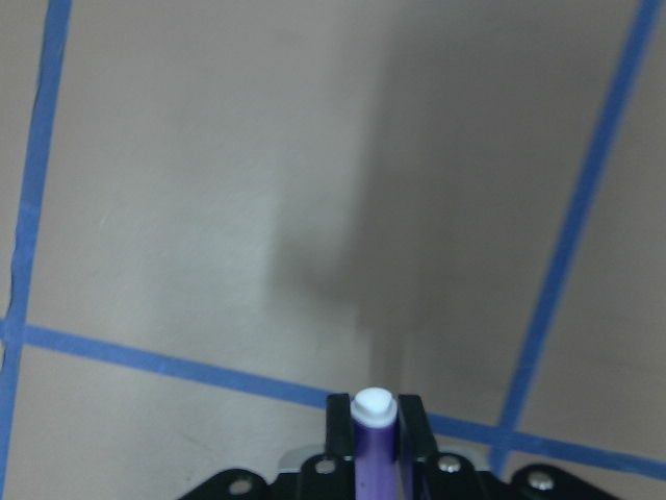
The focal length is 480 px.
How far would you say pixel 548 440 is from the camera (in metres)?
0.24

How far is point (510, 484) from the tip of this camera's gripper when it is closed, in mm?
63

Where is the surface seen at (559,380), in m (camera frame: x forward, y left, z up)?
(0.235, -0.109, -0.063)

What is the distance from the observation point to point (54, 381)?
23.3cm

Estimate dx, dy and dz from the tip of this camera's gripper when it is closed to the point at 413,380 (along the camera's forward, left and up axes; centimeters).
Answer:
(7.5, -2.5, -0.5)

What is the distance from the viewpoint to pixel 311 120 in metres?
0.21

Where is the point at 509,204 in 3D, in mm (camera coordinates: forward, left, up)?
(220, -79, 22)

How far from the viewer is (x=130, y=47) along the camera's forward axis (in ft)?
0.68

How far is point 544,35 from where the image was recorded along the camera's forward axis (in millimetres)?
207

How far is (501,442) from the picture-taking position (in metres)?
0.24

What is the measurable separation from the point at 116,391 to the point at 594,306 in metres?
0.23

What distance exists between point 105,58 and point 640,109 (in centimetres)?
23.4

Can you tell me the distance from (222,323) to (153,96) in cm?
10.6

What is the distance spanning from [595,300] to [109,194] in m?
0.23

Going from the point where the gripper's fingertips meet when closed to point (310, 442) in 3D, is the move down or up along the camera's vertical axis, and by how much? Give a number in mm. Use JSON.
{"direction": "down", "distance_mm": 37}

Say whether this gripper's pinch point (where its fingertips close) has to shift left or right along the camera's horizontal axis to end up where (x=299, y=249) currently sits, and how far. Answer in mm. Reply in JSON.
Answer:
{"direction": "left", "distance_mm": 29}

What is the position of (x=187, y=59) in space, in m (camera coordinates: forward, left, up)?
(0.207, 0.064, 0.082)

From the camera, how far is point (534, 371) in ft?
0.77

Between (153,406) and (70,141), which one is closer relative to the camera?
(70,141)

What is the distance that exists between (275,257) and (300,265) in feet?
0.04

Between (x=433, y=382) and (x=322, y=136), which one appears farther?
(x=433, y=382)

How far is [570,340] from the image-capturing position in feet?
0.76

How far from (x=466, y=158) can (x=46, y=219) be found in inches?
7.57

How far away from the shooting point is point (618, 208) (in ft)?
0.72
